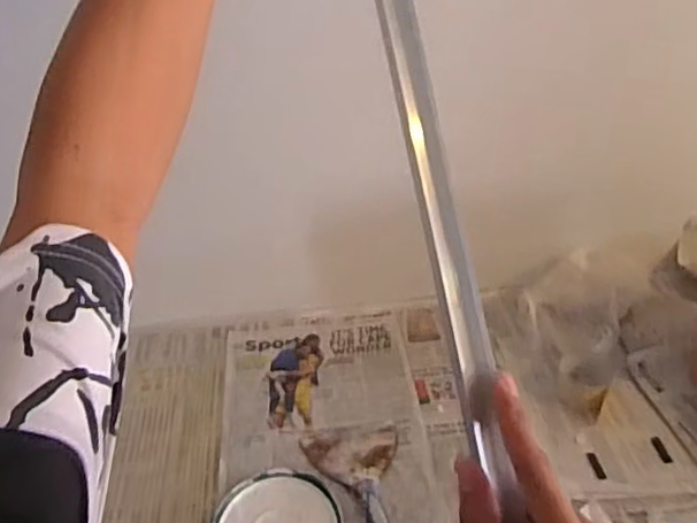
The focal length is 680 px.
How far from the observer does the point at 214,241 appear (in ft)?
4.51

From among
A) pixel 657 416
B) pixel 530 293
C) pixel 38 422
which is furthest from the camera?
pixel 530 293

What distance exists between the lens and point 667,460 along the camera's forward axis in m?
1.09

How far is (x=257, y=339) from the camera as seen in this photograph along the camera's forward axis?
1.32 metres

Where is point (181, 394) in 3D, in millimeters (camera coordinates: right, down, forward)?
(-295, 223, 1231)

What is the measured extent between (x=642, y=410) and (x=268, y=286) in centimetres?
69.7

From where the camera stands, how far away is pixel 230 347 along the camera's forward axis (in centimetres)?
130.7

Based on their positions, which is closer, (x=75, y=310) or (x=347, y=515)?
(x=75, y=310)

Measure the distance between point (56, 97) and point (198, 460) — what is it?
883mm

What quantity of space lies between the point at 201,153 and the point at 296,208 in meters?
0.22

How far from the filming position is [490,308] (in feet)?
4.44

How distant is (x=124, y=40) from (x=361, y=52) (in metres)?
1.03

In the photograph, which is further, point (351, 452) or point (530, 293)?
point (530, 293)

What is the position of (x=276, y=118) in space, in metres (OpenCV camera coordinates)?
(-0.149, -0.292, 1.347)

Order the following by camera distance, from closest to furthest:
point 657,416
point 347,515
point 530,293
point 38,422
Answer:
point 38,422 → point 347,515 → point 657,416 → point 530,293

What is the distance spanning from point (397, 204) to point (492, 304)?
26.6cm

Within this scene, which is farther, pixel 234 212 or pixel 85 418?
pixel 234 212

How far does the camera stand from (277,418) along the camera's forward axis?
1171 mm

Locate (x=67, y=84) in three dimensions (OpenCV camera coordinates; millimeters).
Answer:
(-139, -87, 319)

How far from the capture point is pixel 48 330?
267 mm

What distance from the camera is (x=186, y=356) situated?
1.31m

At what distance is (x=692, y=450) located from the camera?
3.587 feet

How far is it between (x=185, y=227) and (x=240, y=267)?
138 millimetres
